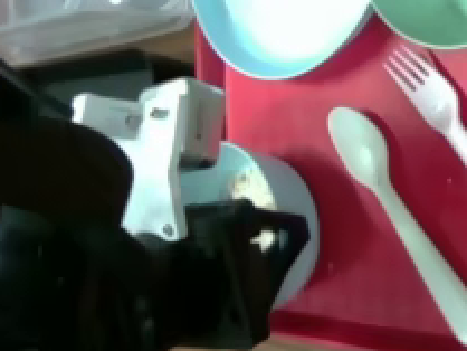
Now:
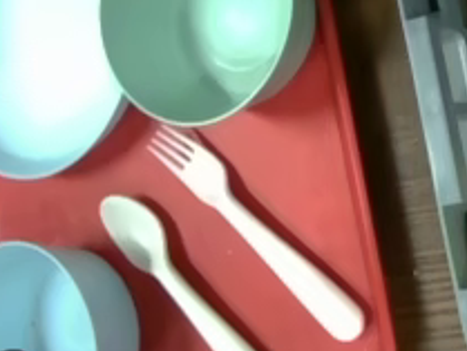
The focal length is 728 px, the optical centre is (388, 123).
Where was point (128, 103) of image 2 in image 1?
[372, 17]
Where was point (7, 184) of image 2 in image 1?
[244, 81]
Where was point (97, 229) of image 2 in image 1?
[322, 136]
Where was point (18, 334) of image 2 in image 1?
hidden
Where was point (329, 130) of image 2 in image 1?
out of view
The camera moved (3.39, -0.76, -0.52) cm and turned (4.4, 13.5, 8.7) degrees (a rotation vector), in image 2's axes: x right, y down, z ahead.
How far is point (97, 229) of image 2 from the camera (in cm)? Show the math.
Same point in image 1: (322, 136)
Lens distortion: small
Without the rotation = (322, 136) rotated by (-4.4, -13.5, -8.7) degrees = (149, 218)
Shift in x = 149 - 97 = 52 px
Pixels from centre = 149 - 388 = -239 px
Depth = (focal length * move right - pixels from centre * move ahead) / shift = (728 * 3.39 - (-239) * (-0.52)) / 52 = (2467.92 - 124.28) / 52 = 2343.64 / 52 = 45.1 cm
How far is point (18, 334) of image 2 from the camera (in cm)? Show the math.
Same point in image 1: hidden, so can't triangulate
Depth ~ 45.8 cm
